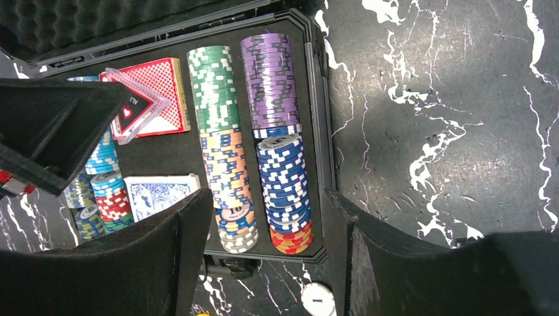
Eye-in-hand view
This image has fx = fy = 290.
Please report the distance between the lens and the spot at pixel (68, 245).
462 millimeters
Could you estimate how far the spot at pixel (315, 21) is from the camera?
253 millimeters
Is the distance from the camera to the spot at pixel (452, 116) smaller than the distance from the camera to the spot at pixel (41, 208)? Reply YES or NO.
YES
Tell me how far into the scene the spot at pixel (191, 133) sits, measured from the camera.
262 millimeters
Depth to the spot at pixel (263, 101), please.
214 millimeters
